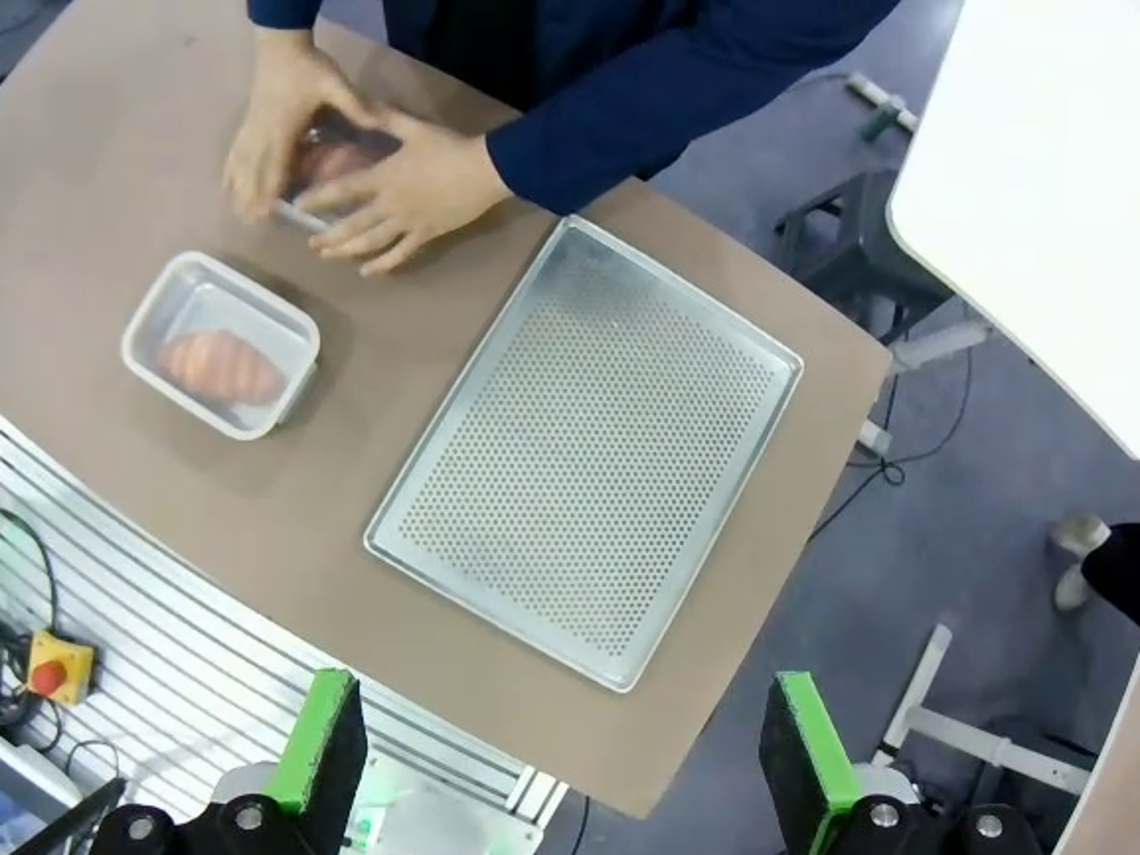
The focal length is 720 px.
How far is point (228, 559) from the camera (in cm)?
66.3
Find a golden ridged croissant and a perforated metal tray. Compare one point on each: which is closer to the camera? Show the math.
Golden ridged croissant: at (212, 364), depth ~ 62.9 cm
Perforated metal tray: at (564, 496), depth ~ 71.1 cm
Depths: 62.9 < 71.1
Answer: golden ridged croissant
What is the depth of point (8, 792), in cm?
66.9
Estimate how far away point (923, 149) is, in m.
0.80
